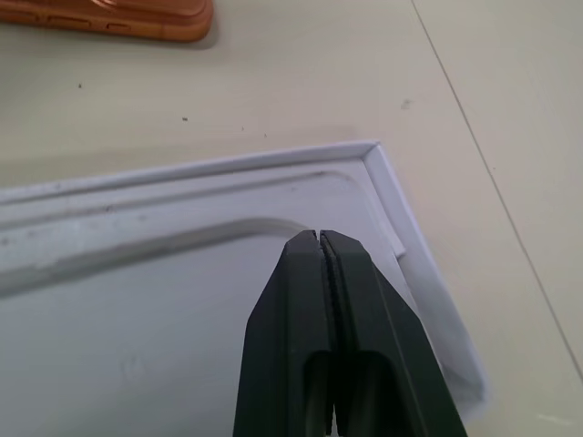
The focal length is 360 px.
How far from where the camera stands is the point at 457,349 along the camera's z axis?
0.369ft

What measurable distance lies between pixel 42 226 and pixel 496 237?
0.183 meters

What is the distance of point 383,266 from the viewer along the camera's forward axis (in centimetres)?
12.7

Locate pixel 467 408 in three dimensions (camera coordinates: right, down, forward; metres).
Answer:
(0.055, 0.058, 0.108)

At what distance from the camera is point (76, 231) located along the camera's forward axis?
0.307ft

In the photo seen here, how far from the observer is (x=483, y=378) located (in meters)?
0.109

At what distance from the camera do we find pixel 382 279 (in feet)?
0.240

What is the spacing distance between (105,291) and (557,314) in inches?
7.53

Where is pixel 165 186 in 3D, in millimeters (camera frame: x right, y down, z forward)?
(-38, -10, 111)

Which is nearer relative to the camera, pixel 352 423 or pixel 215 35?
pixel 352 423

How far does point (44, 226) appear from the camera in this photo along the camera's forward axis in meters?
0.093

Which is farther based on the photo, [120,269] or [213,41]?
[213,41]

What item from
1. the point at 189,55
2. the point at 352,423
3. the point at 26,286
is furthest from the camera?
the point at 189,55

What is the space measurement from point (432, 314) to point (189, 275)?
0.265 ft

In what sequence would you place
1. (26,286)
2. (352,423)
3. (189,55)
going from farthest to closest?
(189,55), (26,286), (352,423)

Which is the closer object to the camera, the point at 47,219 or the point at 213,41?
the point at 47,219

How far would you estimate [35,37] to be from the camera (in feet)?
0.399

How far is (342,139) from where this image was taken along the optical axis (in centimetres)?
15.8

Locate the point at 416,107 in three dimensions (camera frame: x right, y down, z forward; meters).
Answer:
(0.067, -0.057, 0.186)

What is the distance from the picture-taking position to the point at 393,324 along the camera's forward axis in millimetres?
63

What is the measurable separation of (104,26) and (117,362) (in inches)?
4.31

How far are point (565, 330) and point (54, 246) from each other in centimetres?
20.8

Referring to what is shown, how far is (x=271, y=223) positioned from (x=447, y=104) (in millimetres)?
142
